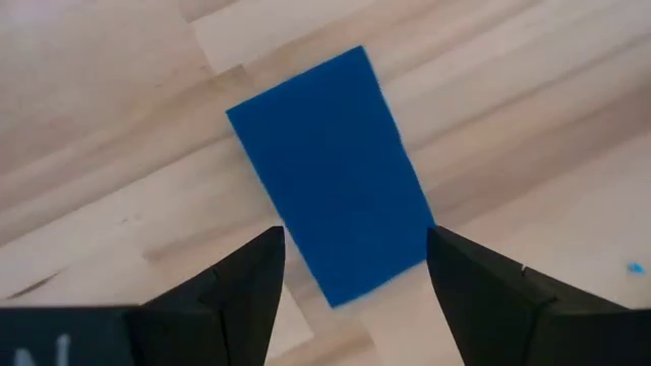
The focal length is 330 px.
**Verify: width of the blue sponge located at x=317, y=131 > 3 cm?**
yes

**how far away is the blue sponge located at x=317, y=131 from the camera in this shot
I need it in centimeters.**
14.1 cm

